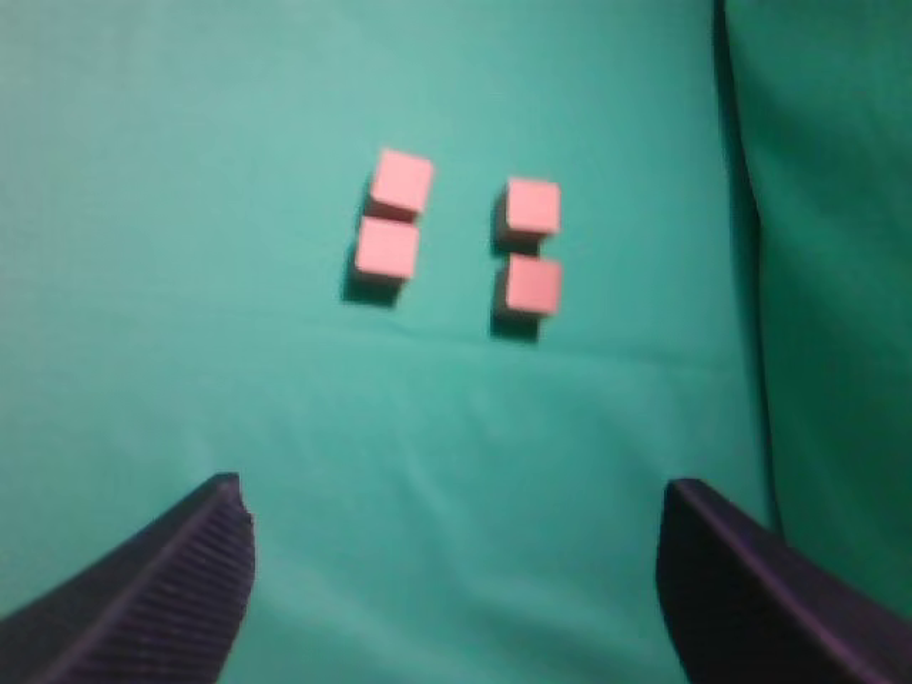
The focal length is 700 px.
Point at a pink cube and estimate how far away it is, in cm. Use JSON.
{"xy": [388, 242], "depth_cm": 36.5}
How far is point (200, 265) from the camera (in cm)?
36.4
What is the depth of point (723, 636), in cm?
9.4
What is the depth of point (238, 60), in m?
0.392
